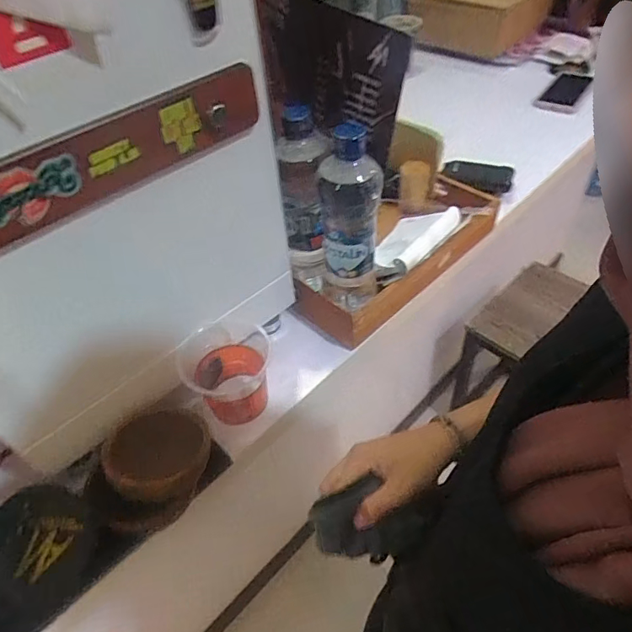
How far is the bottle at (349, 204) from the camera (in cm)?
52.3
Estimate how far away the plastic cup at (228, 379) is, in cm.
51.5
